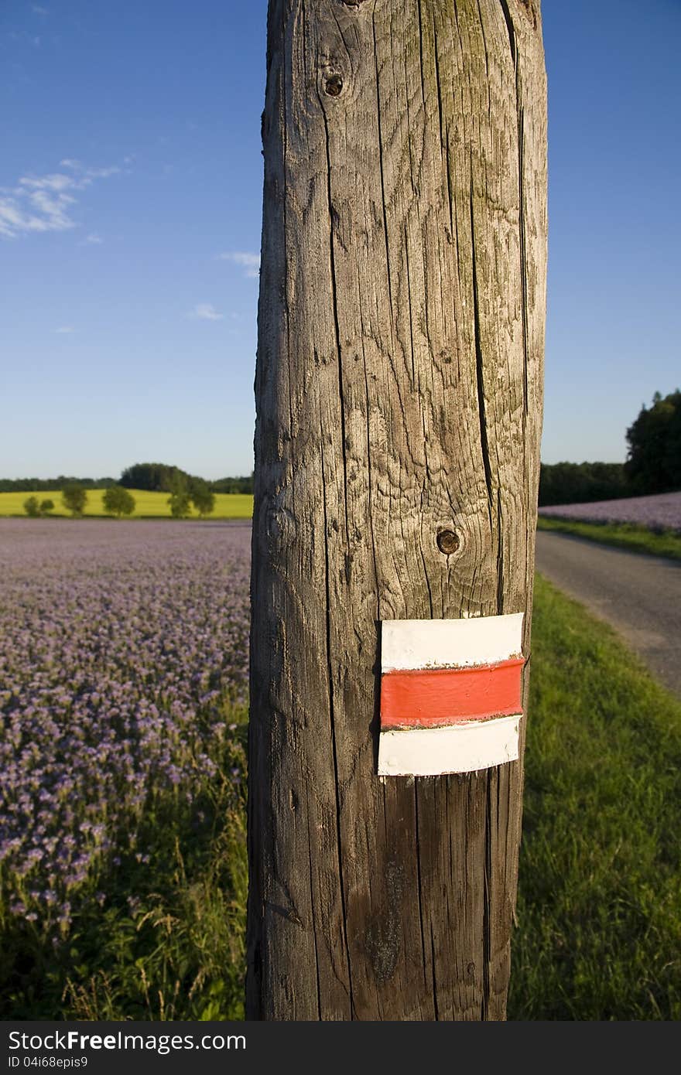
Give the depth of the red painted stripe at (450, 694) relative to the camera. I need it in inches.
roughly 19.8 in

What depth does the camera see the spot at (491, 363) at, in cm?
roughly 51.6 cm

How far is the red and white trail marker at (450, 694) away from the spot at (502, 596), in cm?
roughly 8.5 cm

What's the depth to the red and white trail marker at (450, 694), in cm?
roughly 50.3 cm

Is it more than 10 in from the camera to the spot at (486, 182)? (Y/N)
Y

